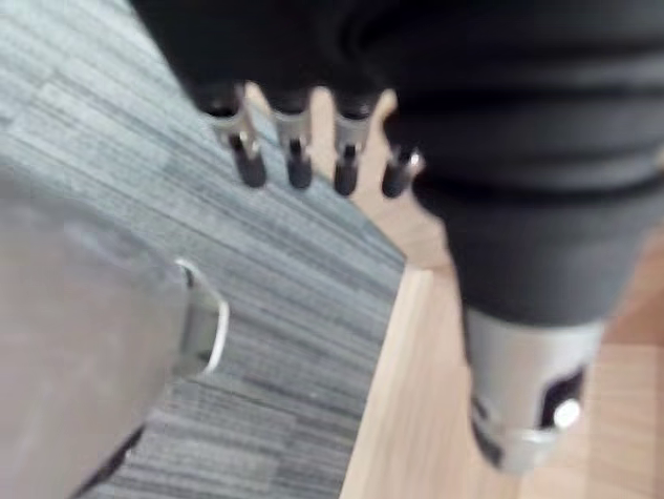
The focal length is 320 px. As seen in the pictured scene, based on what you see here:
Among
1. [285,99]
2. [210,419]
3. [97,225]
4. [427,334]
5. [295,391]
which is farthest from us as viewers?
[427,334]

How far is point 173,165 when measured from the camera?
44.5 centimetres

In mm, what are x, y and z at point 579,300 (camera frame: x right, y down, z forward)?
(33, 7, 41)

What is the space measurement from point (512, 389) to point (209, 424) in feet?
1.485

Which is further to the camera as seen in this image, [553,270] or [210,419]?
[210,419]

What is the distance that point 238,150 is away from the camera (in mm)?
132

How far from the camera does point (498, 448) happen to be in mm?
60

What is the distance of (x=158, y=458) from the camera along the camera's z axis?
37.9 centimetres

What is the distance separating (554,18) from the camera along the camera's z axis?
1.16 inches

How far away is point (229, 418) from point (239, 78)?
45.5 centimetres

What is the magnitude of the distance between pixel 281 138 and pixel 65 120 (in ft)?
1.368

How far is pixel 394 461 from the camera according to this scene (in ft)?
1.530

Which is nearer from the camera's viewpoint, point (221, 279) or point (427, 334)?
point (221, 279)

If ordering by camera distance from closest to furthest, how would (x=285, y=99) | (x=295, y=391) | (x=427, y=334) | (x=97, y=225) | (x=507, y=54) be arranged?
(x=507, y=54), (x=97, y=225), (x=285, y=99), (x=295, y=391), (x=427, y=334)

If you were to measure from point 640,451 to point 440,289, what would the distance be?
38.5cm

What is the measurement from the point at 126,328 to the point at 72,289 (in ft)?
0.055

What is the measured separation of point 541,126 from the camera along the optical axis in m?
0.040

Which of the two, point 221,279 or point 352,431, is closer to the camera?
point 221,279

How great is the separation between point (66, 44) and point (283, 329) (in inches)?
18.24

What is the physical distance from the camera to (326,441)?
1.579 feet

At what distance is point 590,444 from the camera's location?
508 mm

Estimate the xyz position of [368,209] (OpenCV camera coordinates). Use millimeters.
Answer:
(59, -65, 509)

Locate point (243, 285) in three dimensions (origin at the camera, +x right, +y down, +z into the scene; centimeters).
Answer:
(-12.7, 5.1, 46.1)
